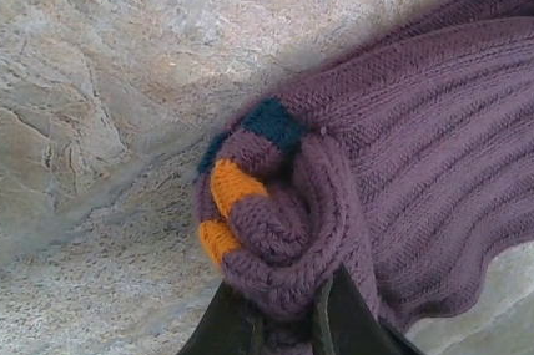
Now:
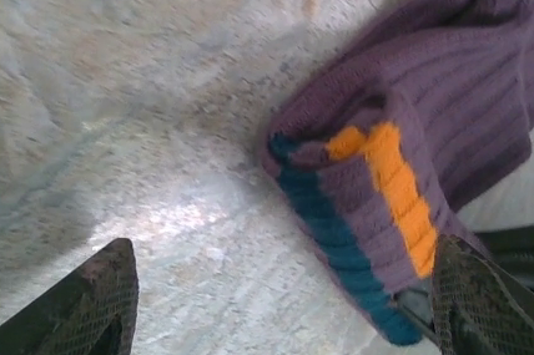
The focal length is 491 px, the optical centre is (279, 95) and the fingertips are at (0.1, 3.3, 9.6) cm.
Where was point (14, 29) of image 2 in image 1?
[90, 48]
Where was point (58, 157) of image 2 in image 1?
[124, 177]
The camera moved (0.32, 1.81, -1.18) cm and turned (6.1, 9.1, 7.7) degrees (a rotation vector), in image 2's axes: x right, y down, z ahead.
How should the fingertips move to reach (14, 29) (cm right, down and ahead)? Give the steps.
Match in image 1: (90, 48)
Lens distortion: small
With the camera's turn undone = (90, 48) rotated by (-6.1, -9.1, -7.7) degrees = (-7, 132)
Parallax in y = 132 - 29 = 103 px
Pixels from centre = 132 - 95 = 37 px
Depth = (focal length * move down - pixels from centre * move ahead) / parallax = (491 * 1.81 - 37 * (-1.18)) / 103 = (888.71 - (-43.66)) / 103 = 932.37 / 103 = 9.1 cm
Right of the camera = (x - centre x) * depth / focal length = (14 - 279) * 9.1 / 491 = -4.9 cm
Down from the camera = (y - centre y) * depth / focal length = (29 - 95) * 9.1 / 491 = -1.2 cm
Offset = (right, down, depth) - fingertips = (-4.9, -1.2, 9.1) - (0.1, 3.3, 9.6) = (-5.0, -4.5, -0.5) cm
Between the fingers? no
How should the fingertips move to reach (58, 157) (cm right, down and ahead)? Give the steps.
Match in image 1: (124, 177)
Lens distortion: small
With the camera's turn undone = (124, 177) rotated by (-6.1, -9.1, -7.7) degrees = (45, 267)
Parallax in y = 267 - 157 = 110 px
Pixels from centre = 267 - 95 = 172 px
Depth = (focal length * move down - pixels from centre * move ahead) / parallax = (491 * 1.81 - 172 * (-1.18)) / 110 = (888.71 - (-202.96)) / 110 = 1091.67 / 110 = 9.9 cm
Right of the camera = (x - centre x) * depth / focal length = (58 - 279) * 9.9 / 491 = -4.5 cm
Down from the camera = (y - centre y) * depth / focal length = (157 - 95) * 9.9 / 491 = 1.3 cm
Offset = (right, down, depth) - fingertips = (-4.5, 1.3, 9.9) - (0.1, 3.3, 9.6) = (-4.6, -2.0, 0.3) cm
Between the fingers? maybe
